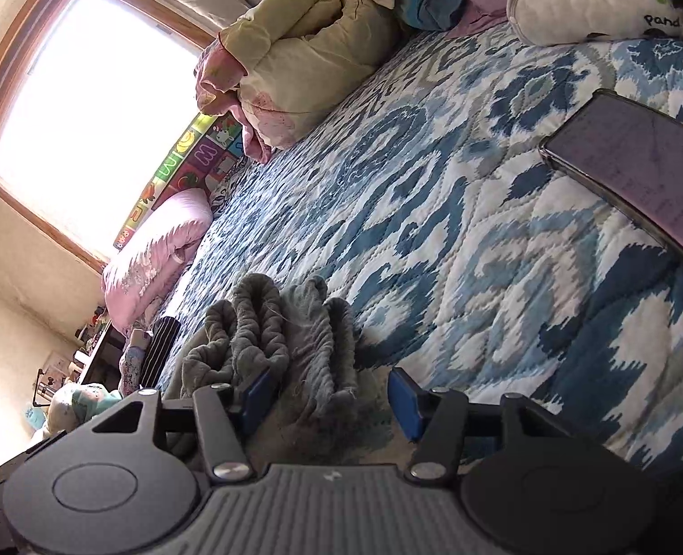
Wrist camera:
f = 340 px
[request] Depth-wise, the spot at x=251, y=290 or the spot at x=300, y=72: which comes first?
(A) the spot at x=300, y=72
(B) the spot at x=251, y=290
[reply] (B) the spot at x=251, y=290
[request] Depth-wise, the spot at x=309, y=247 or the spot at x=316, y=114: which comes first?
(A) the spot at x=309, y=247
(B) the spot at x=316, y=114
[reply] (A) the spot at x=309, y=247
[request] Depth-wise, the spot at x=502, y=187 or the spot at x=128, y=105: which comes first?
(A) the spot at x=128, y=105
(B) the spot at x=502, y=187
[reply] (B) the spot at x=502, y=187
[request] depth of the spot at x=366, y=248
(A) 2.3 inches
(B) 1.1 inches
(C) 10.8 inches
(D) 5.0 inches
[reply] (C) 10.8 inches
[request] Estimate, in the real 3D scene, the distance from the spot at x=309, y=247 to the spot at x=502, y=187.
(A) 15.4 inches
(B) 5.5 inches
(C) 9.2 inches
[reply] (C) 9.2 inches
